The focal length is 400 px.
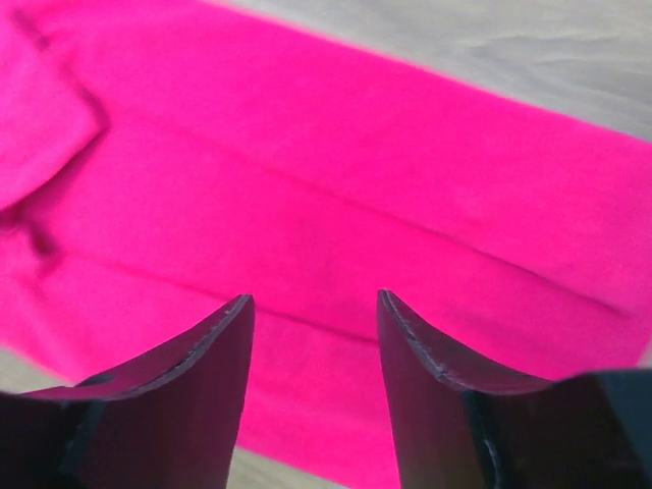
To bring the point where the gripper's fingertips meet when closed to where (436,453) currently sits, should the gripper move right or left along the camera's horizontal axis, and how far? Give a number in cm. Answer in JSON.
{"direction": "right", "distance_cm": 2.4}

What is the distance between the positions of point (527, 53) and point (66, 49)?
0.29 metres

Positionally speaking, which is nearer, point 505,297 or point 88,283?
point 505,297

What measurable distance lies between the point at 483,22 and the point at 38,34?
280 millimetres

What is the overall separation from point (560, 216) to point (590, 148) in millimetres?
41

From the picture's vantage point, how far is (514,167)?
0.755 ft

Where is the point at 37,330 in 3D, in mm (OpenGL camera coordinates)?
(-200, -57, -274)

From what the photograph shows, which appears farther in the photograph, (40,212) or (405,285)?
(40,212)

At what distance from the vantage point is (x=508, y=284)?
237mm

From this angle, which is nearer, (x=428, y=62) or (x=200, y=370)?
(x=200, y=370)

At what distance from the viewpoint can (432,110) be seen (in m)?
0.23

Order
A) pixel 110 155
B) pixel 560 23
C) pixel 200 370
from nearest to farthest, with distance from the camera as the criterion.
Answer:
pixel 200 370 < pixel 560 23 < pixel 110 155

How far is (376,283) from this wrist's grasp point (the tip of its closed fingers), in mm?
105

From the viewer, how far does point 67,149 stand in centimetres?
26.0

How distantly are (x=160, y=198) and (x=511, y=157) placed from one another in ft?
0.72

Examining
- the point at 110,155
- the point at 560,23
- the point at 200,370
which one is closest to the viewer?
the point at 200,370

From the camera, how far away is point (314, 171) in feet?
0.81

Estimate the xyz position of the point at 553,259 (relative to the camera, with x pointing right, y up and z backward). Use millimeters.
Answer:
(130, -7, -230)

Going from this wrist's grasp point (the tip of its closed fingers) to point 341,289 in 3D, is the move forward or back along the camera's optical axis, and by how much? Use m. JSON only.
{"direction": "forward", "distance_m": 0.102}

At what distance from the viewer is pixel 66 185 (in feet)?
0.88

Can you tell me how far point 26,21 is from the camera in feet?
0.85

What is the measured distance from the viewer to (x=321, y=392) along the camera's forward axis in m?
0.25

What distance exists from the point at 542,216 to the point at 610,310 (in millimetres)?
66

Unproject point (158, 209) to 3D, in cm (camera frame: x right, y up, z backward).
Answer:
(-11.2, 2.5, -26.4)

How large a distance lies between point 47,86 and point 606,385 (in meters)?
0.33

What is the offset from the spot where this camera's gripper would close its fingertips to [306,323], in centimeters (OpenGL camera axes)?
(-0.9, -2.9, -10.5)

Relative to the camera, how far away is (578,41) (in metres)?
0.23
